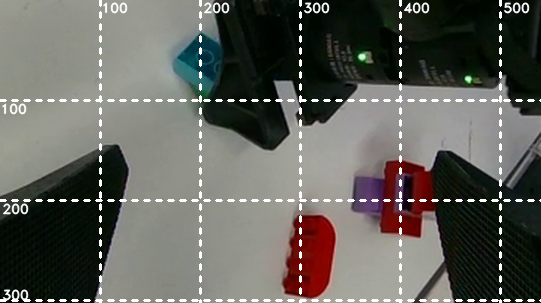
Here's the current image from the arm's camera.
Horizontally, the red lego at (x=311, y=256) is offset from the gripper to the right.
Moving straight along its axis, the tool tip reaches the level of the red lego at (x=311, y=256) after 10 centimetres.
